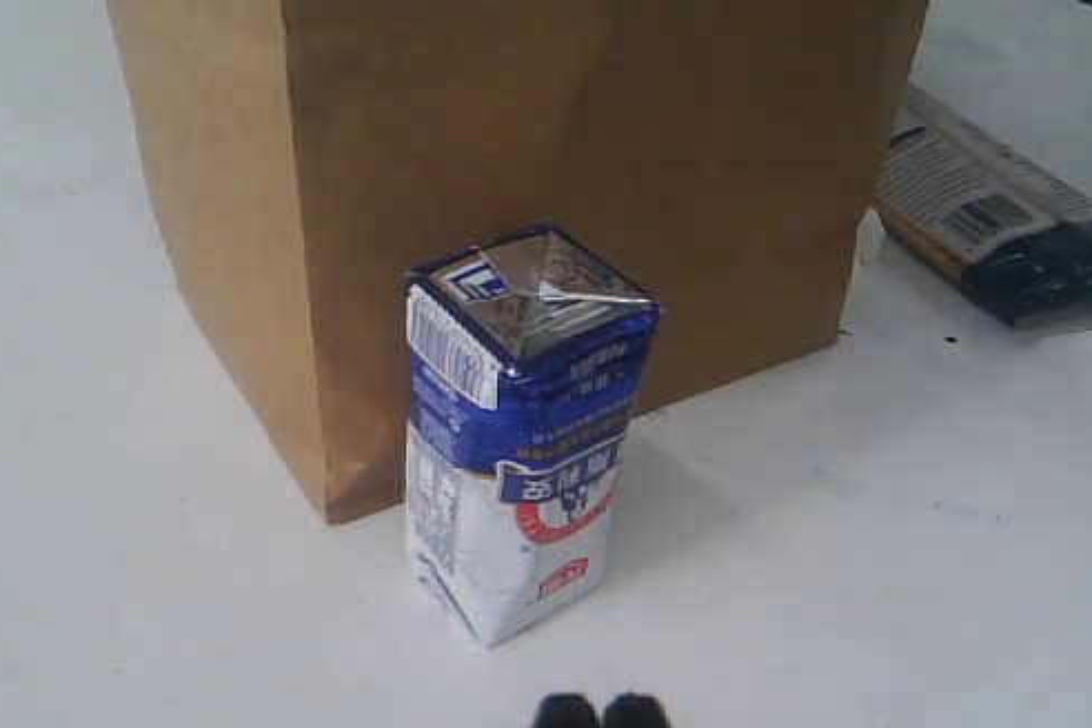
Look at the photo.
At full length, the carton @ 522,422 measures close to 11 cm.
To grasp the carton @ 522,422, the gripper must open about 5 cm.
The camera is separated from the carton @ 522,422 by 24 cm.
